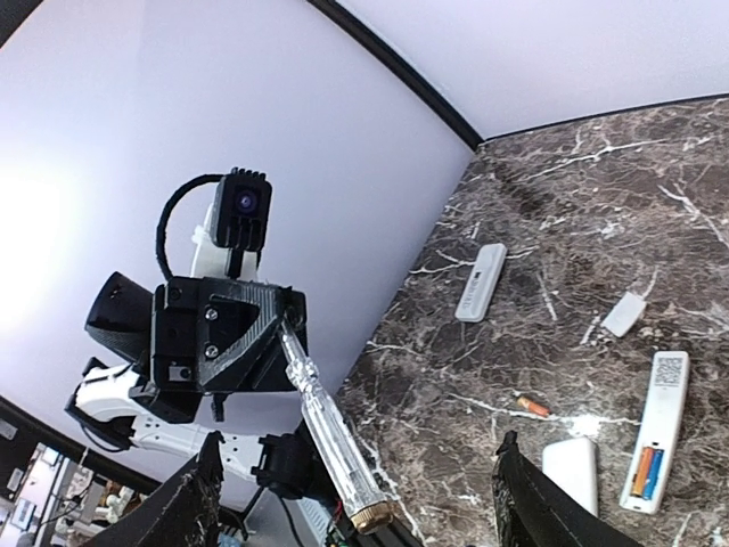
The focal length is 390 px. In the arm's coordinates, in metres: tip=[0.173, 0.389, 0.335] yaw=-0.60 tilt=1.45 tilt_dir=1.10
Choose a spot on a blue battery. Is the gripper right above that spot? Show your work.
Blue battery: pixel (649, 489)
Where the gripper would land: (629, 542)
Offset right in the picture ≈ 0.036 m
Offset up in the picture ≈ 0.033 m
Picture right, in the arm's axes = (cos(yaw), sin(yaw)) = (cos(-0.60), sin(-0.60)) = (0.825, -0.565)
Picture up, in the arm's axes = (-sin(yaw), cos(yaw)) = (0.565, 0.825)
Move = offset right * picture right + offset up * picture up = 0.036 * (0.825, -0.565) + 0.033 * (0.565, 0.825) = (0.048, 0.007) m
Goal = tip + move = (0.173, 0.389) + (0.048, 0.007) = (0.221, 0.396) m
Distance to move = sqrt(0.048^2 + 0.007^2) = 0.049 m
Lined up (within 0.02 m)? 0.049 >= 0.02, so no
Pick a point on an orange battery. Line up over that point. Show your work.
Orange battery: pixel (646, 456)
Where the gripper would land: (629, 542)
Offset right in the picture ≈ 0.044 m
Offset up in the picture ≈ 0.063 m
Picture right, in the arm's axes = (cos(yaw), sin(yaw)) = (cos(-0.60), sin(-0.60)) = (0.825, -0.565)
Picture up, in the arm's axes = (-sin(yaw), cos(yaw)) = (0.565, 0.825)
Move = offset right * picture right + offset up * picture up = 0.044 * (0.825, -0.565) + 0.063 * (0.565, 0.825) = (0.072, 0.027) m
Goal = tip + move = (0.173, 0.389) + (0.072, 0.027) = (0.245, 0.416) m
Distance to move = sqrt(0.072^2 + 0.027^2) = 0.077 m
Already lined up (within 0.02 m)? 0.077 >= 0.02, so no
